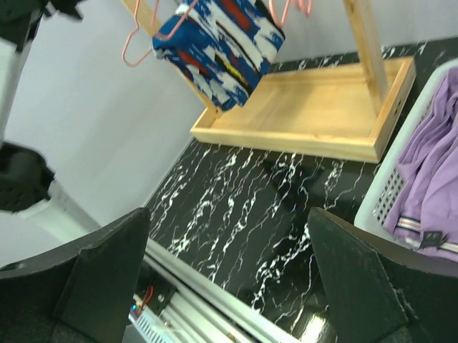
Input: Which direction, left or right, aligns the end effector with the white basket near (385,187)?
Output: Right
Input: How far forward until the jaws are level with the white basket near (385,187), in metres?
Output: 0.161 m
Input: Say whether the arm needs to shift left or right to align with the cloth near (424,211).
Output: Right
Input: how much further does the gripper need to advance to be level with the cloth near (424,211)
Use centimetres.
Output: 12.8 cm
